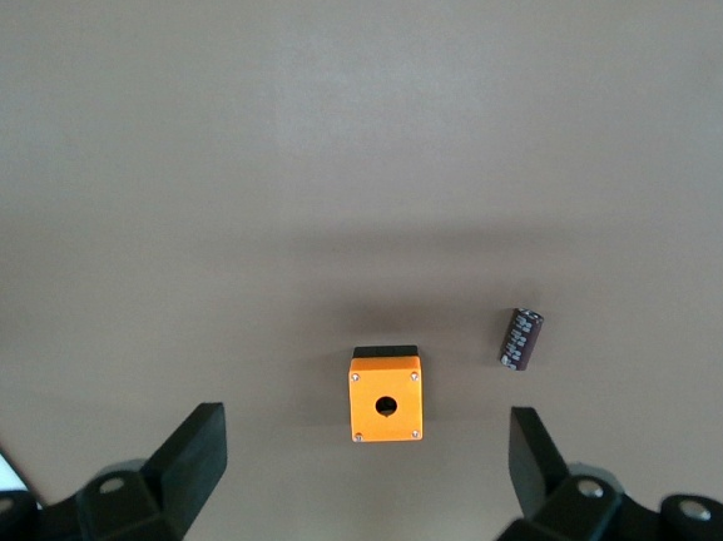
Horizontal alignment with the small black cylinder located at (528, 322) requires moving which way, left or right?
right
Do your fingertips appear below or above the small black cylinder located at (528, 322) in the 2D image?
below
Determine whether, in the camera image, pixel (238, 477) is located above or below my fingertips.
below
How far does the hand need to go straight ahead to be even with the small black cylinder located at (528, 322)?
~34.1 centimeters
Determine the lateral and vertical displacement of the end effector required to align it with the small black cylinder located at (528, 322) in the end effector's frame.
right 14.5 centimeters / down 6.5 centimeters
